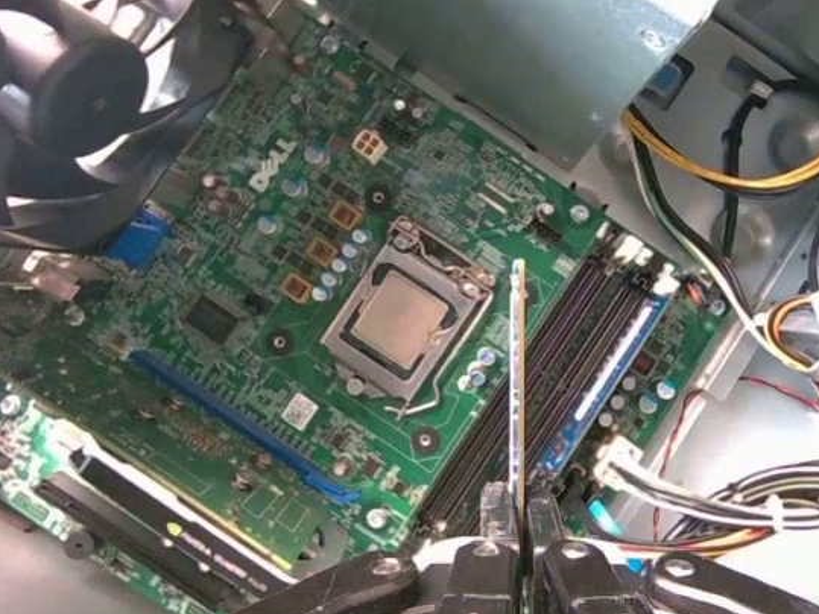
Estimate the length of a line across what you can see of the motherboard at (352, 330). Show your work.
Actual span ≈ 22.9 cm
Edges: (175, 586), (489, 133)
Apparent span = sqrt((489 - 175)^2 + (586 - 133)^2) = 551 px
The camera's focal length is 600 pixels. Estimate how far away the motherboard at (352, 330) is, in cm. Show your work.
Distance = focal length * actual span / apparent span = 600 * 22.9 / 551 = 24.9 cm
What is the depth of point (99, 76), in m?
0.157
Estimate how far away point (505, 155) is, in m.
0.264
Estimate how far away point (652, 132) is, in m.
0.245
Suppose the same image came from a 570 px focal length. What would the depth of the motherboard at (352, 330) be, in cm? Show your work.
Distance = focal length * actual span / apparent span = 570 * 22.9 / 551 = 23.7 cm
